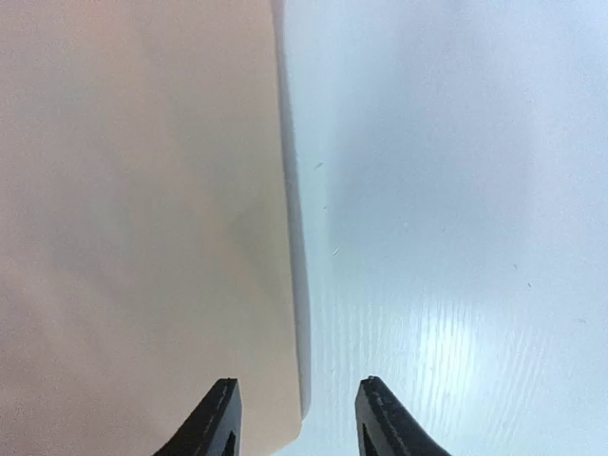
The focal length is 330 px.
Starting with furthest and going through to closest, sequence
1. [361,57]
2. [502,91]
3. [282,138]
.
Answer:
[282,138] → [361,57] → [502,91]

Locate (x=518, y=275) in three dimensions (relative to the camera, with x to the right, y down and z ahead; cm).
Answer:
(12.0, 2.5, 15.0)

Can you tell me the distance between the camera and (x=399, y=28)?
166 millimetres

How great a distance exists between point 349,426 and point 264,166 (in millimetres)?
190

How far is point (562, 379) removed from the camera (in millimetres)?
136

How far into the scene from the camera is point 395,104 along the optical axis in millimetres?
174

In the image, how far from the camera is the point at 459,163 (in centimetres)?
16.1

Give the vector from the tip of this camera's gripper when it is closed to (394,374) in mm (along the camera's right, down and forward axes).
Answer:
(59, 41, 92)

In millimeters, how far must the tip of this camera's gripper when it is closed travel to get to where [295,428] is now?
165

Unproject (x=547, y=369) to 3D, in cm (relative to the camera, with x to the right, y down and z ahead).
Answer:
(14.7, 8.3, 14.1)

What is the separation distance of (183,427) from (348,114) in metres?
0.178

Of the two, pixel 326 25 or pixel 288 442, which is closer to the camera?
pixel 326 25

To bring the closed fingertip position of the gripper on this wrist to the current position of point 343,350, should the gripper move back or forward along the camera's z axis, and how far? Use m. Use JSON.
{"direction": "forward", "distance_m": 0.107}

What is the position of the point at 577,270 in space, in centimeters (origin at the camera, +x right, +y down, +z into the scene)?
(15.3, 2.3, 13.3)

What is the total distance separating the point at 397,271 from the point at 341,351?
0.065 meters

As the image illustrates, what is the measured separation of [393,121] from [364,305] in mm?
110

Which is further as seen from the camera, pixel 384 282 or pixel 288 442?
pixel 288 442

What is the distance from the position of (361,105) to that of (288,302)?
134 millimetres

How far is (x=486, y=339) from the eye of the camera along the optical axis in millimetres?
159

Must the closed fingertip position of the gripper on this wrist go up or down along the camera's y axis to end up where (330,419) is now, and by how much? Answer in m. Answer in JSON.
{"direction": "down", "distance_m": 0.087}

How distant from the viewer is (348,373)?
200mm

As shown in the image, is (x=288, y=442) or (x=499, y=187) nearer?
(x=499, y=187)

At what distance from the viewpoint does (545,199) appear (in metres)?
0.140

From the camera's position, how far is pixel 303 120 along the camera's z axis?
0.201 meters

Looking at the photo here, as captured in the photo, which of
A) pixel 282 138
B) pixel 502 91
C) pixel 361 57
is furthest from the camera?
pixel 282 138

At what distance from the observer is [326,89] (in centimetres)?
19.2

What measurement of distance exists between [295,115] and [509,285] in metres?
0.165
